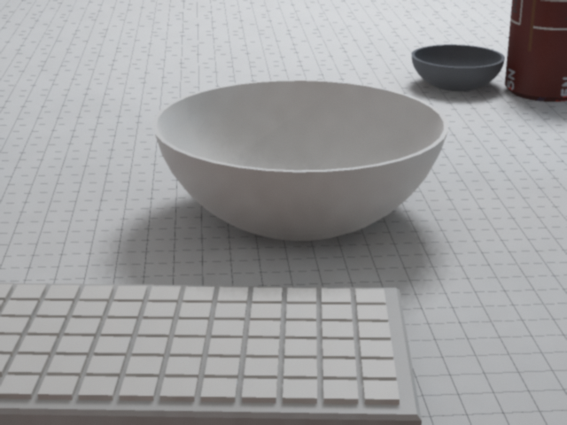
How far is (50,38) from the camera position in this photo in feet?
3.92

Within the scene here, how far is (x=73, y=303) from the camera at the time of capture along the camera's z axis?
573mm

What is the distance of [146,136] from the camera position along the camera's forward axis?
876 millimetres

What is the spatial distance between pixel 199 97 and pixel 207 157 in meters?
0.04

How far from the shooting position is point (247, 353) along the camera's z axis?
1.701 feet

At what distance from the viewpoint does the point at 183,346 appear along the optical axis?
525mm

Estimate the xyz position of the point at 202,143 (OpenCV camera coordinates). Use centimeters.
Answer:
(-5.8, -4.9, 74.9)

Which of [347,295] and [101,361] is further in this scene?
[347,295]

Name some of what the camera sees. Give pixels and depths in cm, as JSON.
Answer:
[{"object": "keyboard", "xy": [204, 355], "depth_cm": 52.3}]

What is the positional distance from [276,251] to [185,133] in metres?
0.12

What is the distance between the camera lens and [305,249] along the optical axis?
67.2 centimetres

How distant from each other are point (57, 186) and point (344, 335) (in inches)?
12.58

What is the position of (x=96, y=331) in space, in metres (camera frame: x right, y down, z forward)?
(-0.097, 0.062, 0.539)

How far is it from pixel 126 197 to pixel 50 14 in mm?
634

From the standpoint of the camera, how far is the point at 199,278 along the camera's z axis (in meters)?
0.63

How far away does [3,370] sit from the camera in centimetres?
50.5

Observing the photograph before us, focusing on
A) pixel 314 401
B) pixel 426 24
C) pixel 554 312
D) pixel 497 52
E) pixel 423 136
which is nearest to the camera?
pixel 314 401

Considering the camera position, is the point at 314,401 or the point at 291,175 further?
the point at 291,175
